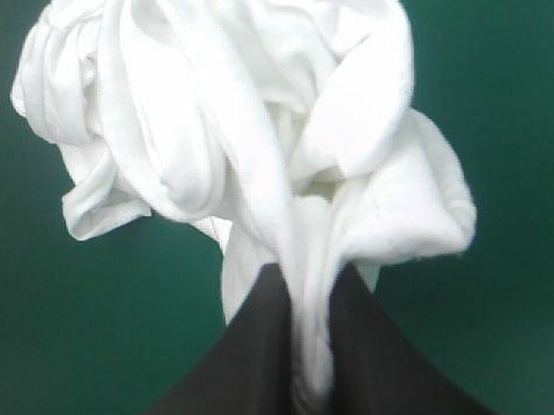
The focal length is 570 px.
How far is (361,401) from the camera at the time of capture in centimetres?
7.4

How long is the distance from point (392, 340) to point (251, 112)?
0.168 ft

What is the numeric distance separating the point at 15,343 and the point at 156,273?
0.652 ft

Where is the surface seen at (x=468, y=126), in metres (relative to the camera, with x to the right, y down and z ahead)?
(0.078, -0.033, 0.229)

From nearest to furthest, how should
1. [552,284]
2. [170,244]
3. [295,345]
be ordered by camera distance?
[295,345], [552,284], [170,244]

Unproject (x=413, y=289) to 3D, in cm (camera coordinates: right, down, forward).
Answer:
(5.8, 3.5, 24.7)

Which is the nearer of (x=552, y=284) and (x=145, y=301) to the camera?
(x=552, y=284)

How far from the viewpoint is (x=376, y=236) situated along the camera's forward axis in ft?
0.358

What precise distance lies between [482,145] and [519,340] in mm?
75

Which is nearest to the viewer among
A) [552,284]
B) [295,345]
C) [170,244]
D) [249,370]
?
[249,370]

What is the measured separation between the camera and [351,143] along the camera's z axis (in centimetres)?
11.3

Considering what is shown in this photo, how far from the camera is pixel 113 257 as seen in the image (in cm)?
39.7

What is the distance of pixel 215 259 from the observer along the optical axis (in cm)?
32.7

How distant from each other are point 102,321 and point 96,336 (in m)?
0.013

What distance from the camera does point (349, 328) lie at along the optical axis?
0.301 feet

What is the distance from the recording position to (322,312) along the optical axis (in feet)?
0.347

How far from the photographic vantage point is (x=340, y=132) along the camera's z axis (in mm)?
114

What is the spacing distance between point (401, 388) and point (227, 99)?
2.52 inches

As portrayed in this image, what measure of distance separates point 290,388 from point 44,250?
0.403 m

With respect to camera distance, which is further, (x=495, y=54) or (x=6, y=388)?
(x=6, y=388)

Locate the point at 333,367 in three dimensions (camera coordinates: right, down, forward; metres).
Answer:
(0.009, 0.026, 0.098)

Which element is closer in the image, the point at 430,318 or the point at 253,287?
the point at 253,287

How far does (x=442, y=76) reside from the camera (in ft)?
0.774
